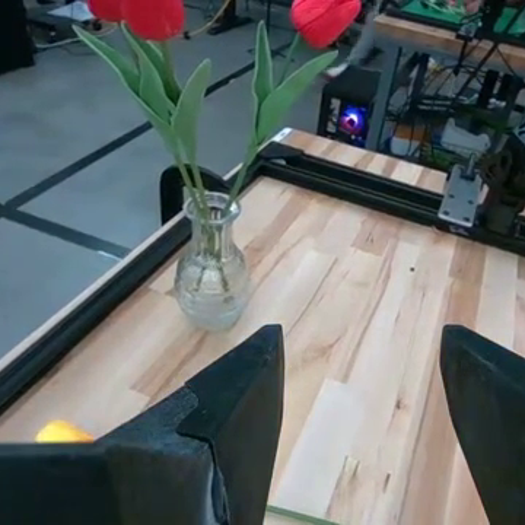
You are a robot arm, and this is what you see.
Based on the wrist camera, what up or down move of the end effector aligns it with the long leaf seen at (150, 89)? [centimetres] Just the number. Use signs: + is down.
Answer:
-6.0
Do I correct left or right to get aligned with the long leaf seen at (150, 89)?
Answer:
left
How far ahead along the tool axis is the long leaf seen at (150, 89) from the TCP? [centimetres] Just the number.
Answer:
24.6
